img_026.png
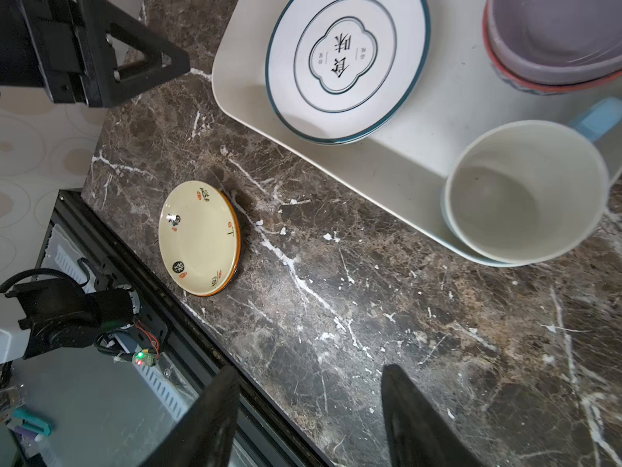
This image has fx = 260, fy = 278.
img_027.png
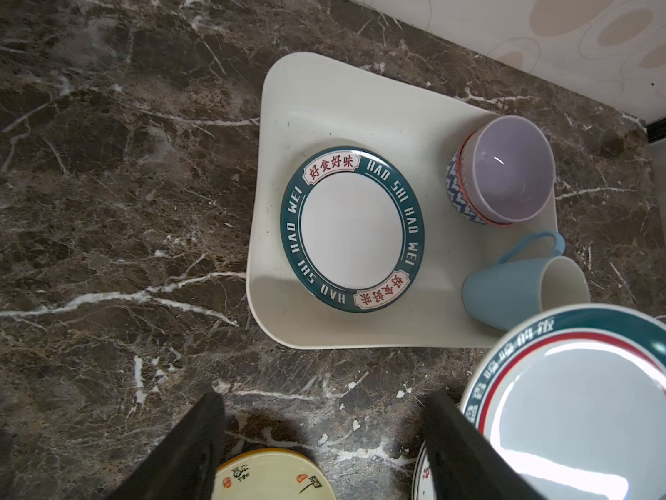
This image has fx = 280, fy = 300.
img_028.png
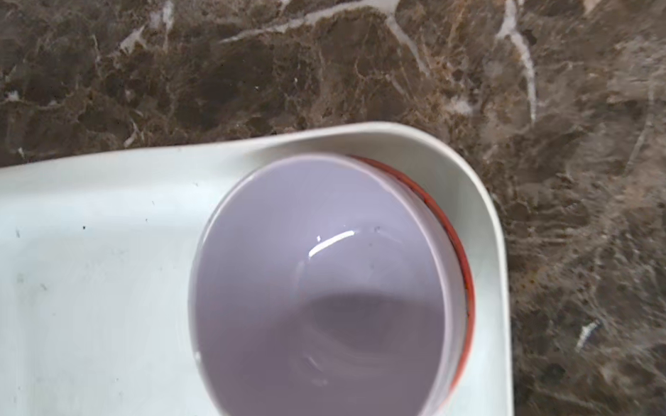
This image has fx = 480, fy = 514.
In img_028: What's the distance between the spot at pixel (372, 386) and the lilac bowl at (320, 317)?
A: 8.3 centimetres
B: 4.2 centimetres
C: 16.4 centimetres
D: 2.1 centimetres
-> B
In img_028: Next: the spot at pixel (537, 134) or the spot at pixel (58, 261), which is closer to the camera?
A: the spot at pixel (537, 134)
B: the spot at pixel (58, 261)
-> A
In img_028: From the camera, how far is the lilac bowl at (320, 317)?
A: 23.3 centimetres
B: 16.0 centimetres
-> A
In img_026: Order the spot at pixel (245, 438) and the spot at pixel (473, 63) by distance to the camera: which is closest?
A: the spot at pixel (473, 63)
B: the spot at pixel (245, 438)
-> A
